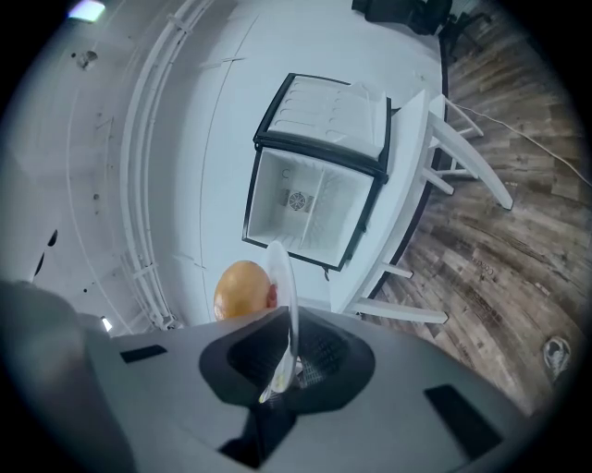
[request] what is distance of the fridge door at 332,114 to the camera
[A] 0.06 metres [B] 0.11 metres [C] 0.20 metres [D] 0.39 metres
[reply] [D] 0.39 metres
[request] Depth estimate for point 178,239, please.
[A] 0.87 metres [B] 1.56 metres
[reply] [B] 1.56 metres
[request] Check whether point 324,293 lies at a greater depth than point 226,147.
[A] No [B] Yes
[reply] [B] Yes
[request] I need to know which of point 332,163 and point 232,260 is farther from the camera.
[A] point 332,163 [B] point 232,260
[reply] [B] point 232,260
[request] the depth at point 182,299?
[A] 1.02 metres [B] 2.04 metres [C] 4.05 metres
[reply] [B] 2.04 metres
